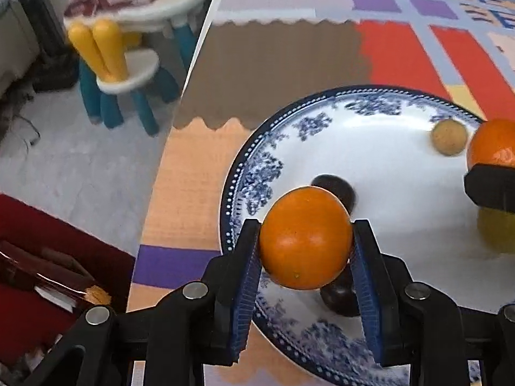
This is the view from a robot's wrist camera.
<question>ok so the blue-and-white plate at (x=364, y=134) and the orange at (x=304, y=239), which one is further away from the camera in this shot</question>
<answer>the blue-and-white plate</answer>
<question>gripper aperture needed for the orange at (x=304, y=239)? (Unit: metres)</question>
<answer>0.029 m</answer>
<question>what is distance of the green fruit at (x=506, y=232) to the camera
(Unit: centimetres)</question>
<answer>15.3 cm</answer>
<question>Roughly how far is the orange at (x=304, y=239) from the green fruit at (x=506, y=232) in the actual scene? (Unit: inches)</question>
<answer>4.9 in</answer>
